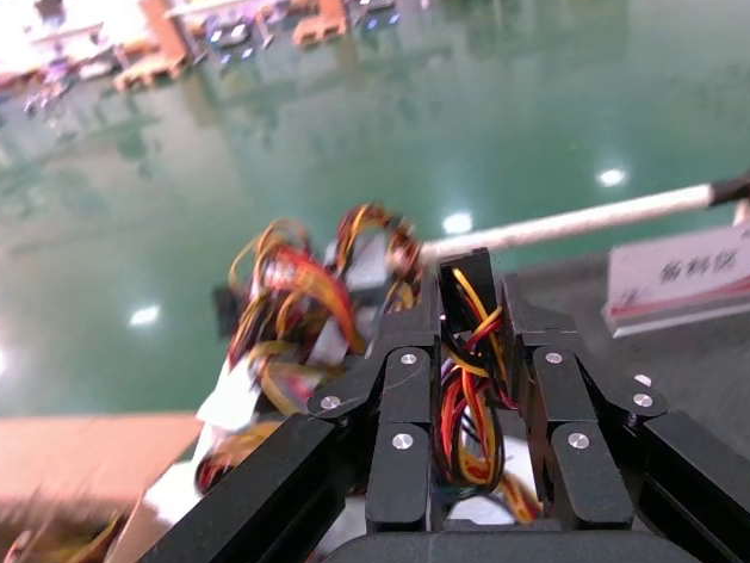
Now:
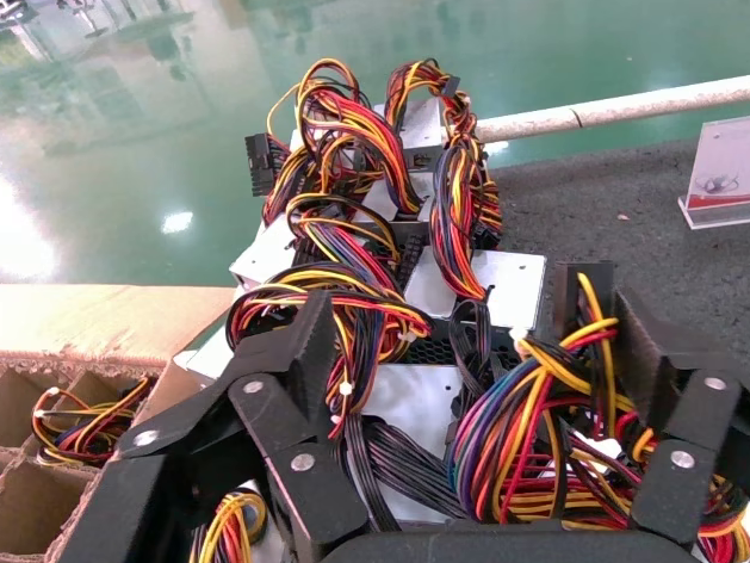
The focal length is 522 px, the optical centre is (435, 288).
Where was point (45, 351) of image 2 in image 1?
[15, 497]
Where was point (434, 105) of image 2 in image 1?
[380, 241]
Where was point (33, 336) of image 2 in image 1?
[3, 480]
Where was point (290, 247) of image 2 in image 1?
[252, 389]
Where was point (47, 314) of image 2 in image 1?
[17, 453]
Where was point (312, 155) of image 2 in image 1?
[269, 306]
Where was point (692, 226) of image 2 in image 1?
[614, 333]
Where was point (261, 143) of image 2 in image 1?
[225, 295]
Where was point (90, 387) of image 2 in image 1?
[58, 533]
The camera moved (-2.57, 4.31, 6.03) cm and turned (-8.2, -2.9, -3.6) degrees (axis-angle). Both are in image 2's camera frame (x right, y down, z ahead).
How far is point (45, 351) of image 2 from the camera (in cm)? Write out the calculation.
In image 1: (15, 497)
Lens distortion: small
Without the rotation = (15, 497) rotated by (8.2, 2.9, 3.6) degrees = (64, 385)
Parallax in y = 385 - 351 = 34 px
Pixels from centre = 385 - 288 = 97 px
Depth = (focal length × move down - pixels from centre × move ahead) / parallax = (522 × 4.31 - 97 × 6.03) / 34 = (2249.82 - 584.91) / 34 = 1664.91 / 34 = 49.0 cm
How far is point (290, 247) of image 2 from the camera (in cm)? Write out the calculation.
In image 1: (252, 389)
Lens distortion: small
Without the rotation = (252, 389) rotated by (8.2, 2.9, 3.6) degrees = (280, 302)
Parallax in y = 302 - 247 = 55 px
Pixels from centre = 302 - 288 = 14 px
Depth = (focal length × move down - pixels from centre × move ahead) / parallax = (522 × 4.31 - 14 × 6.03) / 55 = (2249.82 - 84.42) / 55 = 2165.4 / 55 = 39.4 cm
